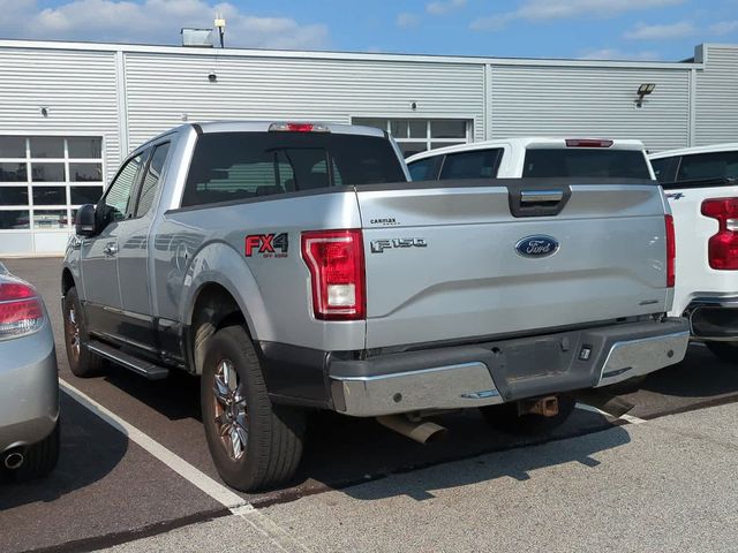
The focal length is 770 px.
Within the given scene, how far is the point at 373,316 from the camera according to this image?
10.8ft

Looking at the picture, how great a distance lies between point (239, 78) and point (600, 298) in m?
20.7

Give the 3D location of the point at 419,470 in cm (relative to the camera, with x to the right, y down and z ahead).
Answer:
(29, 112, 442)

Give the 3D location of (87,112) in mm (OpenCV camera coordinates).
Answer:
(-8156, -4753, 22141)

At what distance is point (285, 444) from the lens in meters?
3.83

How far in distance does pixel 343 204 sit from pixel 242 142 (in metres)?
2.15

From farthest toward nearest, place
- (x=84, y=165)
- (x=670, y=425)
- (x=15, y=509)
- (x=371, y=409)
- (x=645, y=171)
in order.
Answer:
(x=84, y=165), (x=645, y=171), (x=670, y=425), (x=15, y=509), (x=371, y=409)

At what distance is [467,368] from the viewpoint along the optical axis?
3.38 metres

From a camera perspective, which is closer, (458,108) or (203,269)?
(203,269)

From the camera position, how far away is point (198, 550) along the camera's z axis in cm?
342

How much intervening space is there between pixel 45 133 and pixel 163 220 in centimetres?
1922

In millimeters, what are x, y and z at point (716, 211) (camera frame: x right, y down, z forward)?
(2408, -451, 5301)

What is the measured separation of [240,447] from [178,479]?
52 cm

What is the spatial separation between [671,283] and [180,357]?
9.43 ft

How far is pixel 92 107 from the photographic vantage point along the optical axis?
2216 cm

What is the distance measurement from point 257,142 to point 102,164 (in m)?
18.8

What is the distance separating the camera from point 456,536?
354 centimetres

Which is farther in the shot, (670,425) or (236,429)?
(670,425)

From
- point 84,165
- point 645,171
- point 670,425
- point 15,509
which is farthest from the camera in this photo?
point 84,165

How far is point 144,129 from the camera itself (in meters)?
22.6

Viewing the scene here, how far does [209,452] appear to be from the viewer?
4.71 meters

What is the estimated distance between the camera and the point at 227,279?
391 centimetres

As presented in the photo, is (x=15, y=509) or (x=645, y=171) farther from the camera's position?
(x=645, y=171)
